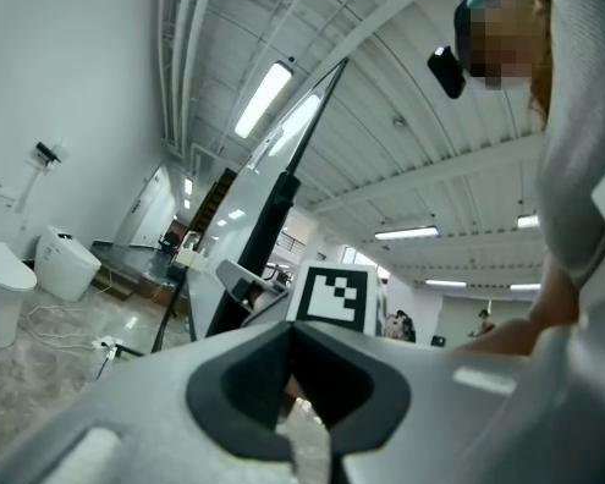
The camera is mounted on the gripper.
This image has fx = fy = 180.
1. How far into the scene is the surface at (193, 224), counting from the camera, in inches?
144.5
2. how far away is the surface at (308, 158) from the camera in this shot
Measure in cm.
254.1
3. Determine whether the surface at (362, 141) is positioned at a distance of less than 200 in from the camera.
Yes.
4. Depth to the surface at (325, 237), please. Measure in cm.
428.0
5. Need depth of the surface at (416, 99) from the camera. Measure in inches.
49.8
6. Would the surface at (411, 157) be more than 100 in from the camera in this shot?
No.
